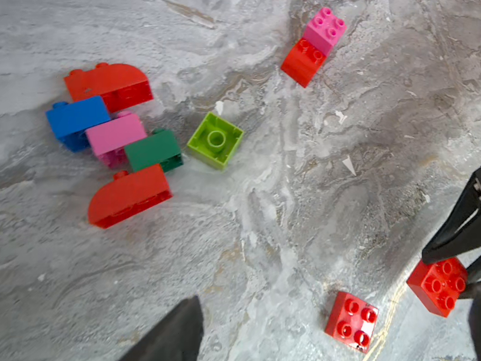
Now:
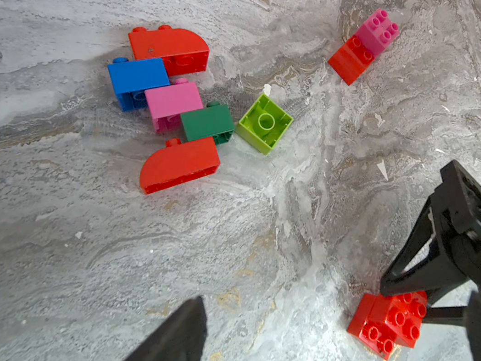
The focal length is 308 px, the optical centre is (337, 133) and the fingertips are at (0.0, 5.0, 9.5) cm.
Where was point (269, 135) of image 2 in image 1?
[223, 151]
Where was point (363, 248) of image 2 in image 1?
[336, 246]
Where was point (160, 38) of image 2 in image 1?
[97, 77]
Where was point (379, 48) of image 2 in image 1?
[327, 45]
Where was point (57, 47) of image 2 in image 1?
[2, 102]
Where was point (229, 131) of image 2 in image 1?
[177, 154]
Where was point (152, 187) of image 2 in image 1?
[105, 221]
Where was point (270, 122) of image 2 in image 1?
[221, 138]
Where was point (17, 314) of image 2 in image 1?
out of view
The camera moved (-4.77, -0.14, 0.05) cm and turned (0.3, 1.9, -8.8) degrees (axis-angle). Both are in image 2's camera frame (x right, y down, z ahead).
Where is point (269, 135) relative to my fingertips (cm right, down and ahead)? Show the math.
Match in image 1: (223, 151)
Lens distortion: small
Corrected for the turn = (223, 151) rotated by (-0.3, -1.9, 8.8) degrees = (210, 134)
Disparity in x = 210 − 269 = -59 px
Pixels from centre = 210 − 337 = -127 px
Depth = (focal length × move right − pixels from centre × move ahead) ÷ disparity = (308 × (-4.77) − (-127) × 0.05) ÷ (-59) = (-1469.16 − (-6.35)) ÷ (-59) = -1462.81 ÷ (-59) = 24.8 cm
Right of the camera = (x − centre x) × depth ÷ focal length = (269 − 337) × 24.8 ÷ 308 = -5.5 cm
Down from the camera = (y − centre y) × depth ÷ focal length = (135 − 133) × 24.8 ÷ 308 = 0.2 cm
Offset = (right, down, depth) − fingertips = (-5.5, 0.2, 24.8) − (0.0, 5.0, 9.5) = (-5.5, -4.8, 15.3) cm
Would closing now pinch that exact spot? no
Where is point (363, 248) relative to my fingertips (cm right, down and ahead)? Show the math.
Match in image 1: (336, 246)
Lens distortion: small
Corrected for the turn = (336, 246) rotated by (-0.3, -1.9, 8.8) degrees = (308, 246)
Disparity in x = 308 − 363 = -55 px
Pixels from centre = 308 − 337 = -29 px
Depth = (focal length × move right − pixels from centre × move ahead) ÷ disparity = (308 × (-4.77) − (-29) × 0.05) ÷ (-55) = (-1469.16 − (-1.45)) ÷ (-55) = -1467.71 ÷ (-55) = 26.7 cm
Right of the camera ≈ 2.3 cm
Down from the camera ≈ 9.3 cm
Offset = (right, down, depth) − fingertips = (2.3, 9.3, 26.7) − (0.0, 5.0, 9.5) = (2.3, 4.3, 17.2) cm
Would closing now pinch that exact spot? no
